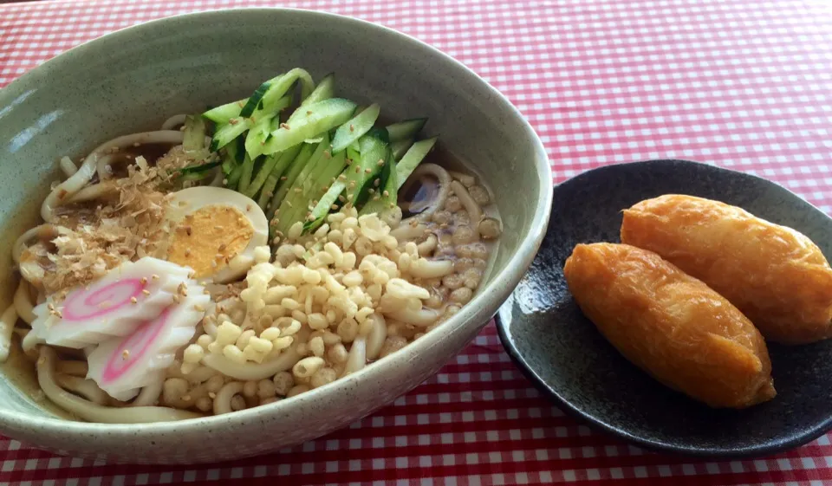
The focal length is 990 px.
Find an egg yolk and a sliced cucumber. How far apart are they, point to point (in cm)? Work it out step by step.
Egg yolk: at (210, 238), depth ~ 37.4 cm
Sliced cucumber: at (309, 123), depth ~ 38.0 cm
Difference in the image plane ~ 5.8 cm
Depth difference = 38.0 - 37.4 = 0.6 cm
Straight-line distance = sqrt(difference in the image plane**2 + depth difference**2) = sqrt(5.8**2 + 0.6**2) = 5.8 cm
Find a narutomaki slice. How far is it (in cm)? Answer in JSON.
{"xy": [110, 303], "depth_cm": 34.1}
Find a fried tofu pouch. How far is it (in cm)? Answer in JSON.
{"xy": [671, 325], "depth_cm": 32.6}
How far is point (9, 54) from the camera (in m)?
0.483
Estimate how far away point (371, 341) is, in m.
0.336
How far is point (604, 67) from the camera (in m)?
0.473
